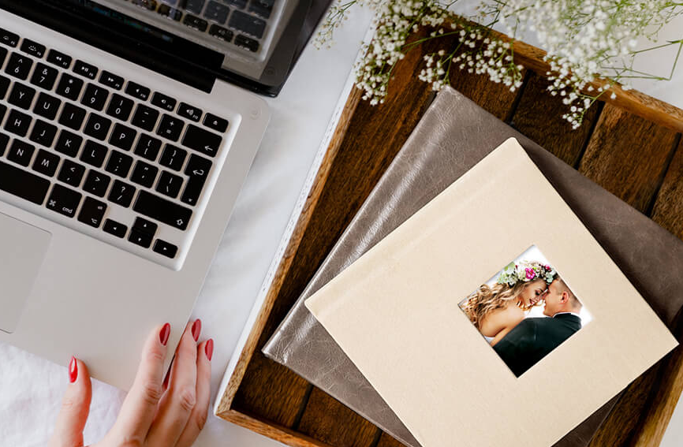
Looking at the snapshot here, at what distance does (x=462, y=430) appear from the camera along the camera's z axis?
618 millimetres

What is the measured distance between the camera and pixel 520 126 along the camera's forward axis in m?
0.67

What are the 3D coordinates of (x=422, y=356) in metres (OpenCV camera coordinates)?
(0.07, 0.12, 0.61)

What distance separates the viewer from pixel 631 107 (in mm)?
672

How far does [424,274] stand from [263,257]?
0.19 m

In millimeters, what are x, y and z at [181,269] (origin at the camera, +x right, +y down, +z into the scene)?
(-154, 44, 666)

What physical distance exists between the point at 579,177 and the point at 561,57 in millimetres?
103

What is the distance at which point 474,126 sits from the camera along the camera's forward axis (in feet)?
2.07

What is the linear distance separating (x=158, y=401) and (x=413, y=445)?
9.8 inches

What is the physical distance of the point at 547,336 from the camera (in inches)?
24.4

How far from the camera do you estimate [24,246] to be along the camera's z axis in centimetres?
65

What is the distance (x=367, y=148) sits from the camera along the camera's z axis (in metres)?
0.65

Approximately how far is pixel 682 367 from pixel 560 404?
120 mm

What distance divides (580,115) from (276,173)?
292 millimetres

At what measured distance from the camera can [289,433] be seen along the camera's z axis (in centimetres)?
63

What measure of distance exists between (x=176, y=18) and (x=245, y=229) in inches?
8.6

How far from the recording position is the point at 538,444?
0.63m

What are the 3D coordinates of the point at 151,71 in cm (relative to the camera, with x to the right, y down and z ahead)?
(-18, -15, 67)
